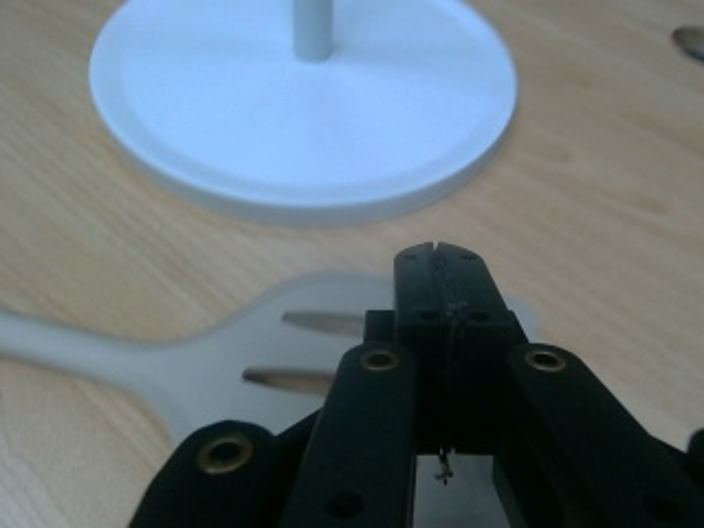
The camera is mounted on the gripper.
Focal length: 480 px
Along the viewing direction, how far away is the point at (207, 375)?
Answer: about 15.5 cm
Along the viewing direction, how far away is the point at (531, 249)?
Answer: about 19.5 cm
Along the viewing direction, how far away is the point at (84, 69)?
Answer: about 24.7 cm
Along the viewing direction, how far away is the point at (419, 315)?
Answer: about 8.3 cm
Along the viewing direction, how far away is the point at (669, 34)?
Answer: about 30.1 cm
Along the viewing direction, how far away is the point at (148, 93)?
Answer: about 22.4 cm
